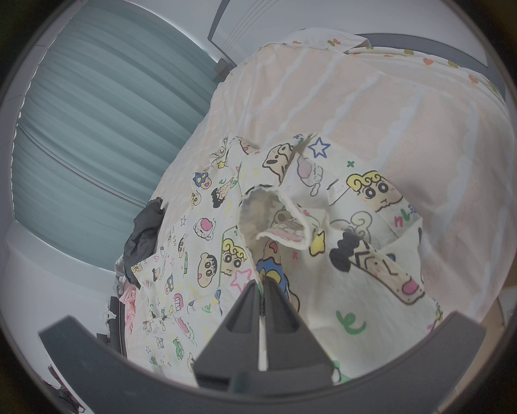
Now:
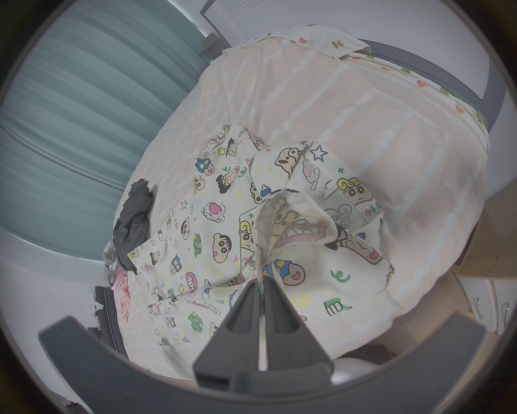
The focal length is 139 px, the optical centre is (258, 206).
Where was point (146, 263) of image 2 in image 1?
[148, 278]
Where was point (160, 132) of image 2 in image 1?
[179, 154]
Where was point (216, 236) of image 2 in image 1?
[204, 256]
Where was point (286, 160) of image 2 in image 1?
[275, 159]
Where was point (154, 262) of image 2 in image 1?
[155, 278]
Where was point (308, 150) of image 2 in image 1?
[306, 146]
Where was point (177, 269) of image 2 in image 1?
[170, 289]
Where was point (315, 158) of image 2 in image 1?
[315, 154]
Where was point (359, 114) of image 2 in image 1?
[366, 97]
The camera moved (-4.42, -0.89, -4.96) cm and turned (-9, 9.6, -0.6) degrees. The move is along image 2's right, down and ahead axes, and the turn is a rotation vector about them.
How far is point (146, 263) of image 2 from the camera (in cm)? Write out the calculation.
Match in image 1: (148, 278)
Lens distortion: too large to triangulate
Depth by eye: about 36.1 cm
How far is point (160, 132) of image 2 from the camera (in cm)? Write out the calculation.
Match in image 1: (179, 154)
Lens distortion: too large to triangulate
Depth by eye: about 84.0 cm
